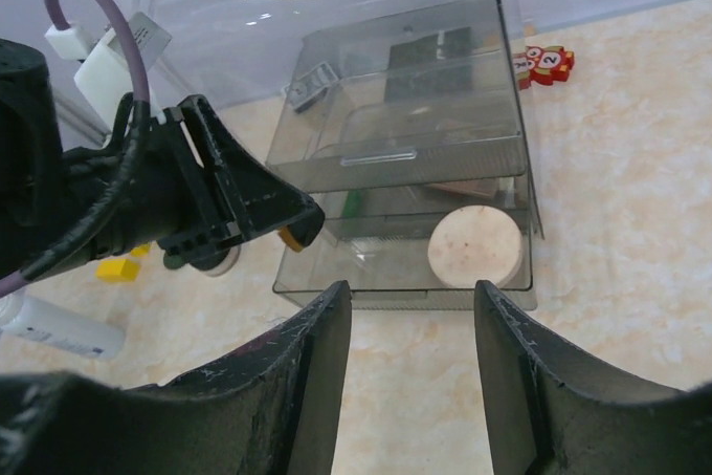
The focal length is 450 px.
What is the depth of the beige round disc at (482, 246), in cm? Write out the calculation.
Actual size ≈ 8.8 cm
Edge pixels: (428, 246), (521, 246)
Apparent size = 521 - 428 = 93 px
Depth = focal length * actual size / apparent size = 450 * 8.8 / 93 = 42.6 cm
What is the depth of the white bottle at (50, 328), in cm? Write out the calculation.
Actual size ≈ 4.1 cm
Edge pixels: (44, 343), (59, 308)
Apparent size = sqrt((59 - 44)^2 + (343 - 308)^2) = 38 px
Depth = focal length * actual size / apparent size = 450 * 4.1 / 38 = 48.6 cm
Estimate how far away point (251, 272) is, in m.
0.582
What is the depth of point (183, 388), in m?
0.065
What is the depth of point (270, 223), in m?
0.319
